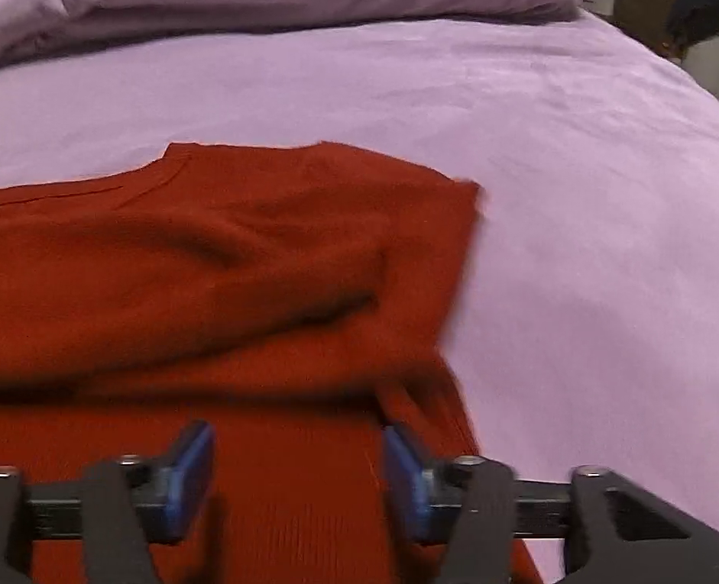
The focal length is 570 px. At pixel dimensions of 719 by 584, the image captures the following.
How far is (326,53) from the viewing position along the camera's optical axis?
1.860ft

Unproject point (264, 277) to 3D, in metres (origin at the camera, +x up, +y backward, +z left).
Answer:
(0.006, -0.234, 0.039)

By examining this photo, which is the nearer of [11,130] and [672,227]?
[672,227]

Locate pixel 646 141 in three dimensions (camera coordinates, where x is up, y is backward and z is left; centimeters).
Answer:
(11.2, -38.1, -21.8)

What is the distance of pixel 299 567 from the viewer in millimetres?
146

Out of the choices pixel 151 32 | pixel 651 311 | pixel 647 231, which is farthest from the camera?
pixel 151 32

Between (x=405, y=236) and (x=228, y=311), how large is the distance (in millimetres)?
92

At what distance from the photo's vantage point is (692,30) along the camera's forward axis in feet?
5.725

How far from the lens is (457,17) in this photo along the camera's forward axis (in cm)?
70.7

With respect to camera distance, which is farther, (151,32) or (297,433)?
(151,32)

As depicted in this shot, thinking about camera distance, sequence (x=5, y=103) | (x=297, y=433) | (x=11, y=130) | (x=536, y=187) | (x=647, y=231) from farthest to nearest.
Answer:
1. (x=5, y=103)
2. (x=11, y=130)
3. (x=536, y=187)
4. (x=647, y=231)
5. (x=297, y=433)

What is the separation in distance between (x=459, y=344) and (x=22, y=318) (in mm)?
198

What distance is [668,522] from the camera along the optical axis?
0.072 m

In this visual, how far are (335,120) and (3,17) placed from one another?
2.048 ft

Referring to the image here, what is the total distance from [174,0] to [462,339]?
66.7 cm

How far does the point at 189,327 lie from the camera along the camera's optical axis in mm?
218

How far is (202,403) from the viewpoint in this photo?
199mm

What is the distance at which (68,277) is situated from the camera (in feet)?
0.847

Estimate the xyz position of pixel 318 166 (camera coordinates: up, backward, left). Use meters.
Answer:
(0.073, -0.323, 0.023)

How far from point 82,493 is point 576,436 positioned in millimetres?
168

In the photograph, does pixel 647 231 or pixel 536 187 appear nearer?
pixel 647 231

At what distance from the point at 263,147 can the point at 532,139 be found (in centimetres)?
18.5

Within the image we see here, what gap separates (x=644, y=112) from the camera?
1.396ft
